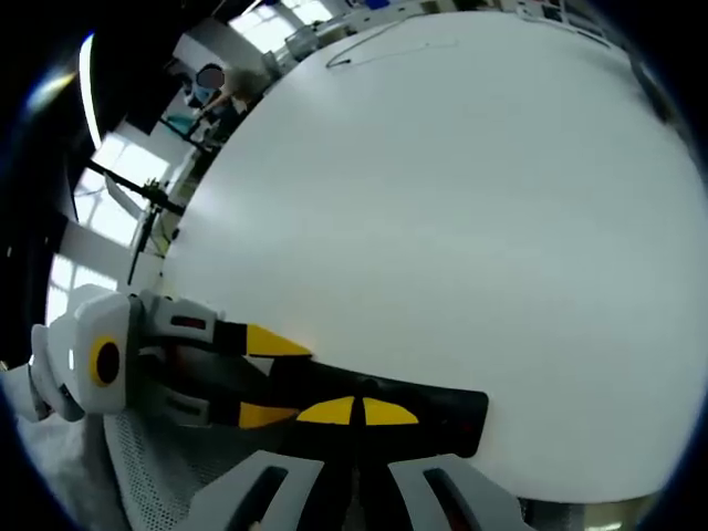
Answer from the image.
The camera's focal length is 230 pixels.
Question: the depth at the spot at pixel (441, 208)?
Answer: 15.8 cm

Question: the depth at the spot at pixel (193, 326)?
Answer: 12.8 cm

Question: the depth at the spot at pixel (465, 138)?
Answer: 16.3 cm

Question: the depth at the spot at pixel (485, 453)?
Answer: 9.6 cm

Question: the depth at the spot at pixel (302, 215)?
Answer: 23.4 cm

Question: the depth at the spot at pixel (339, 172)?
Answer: 22.8 cm

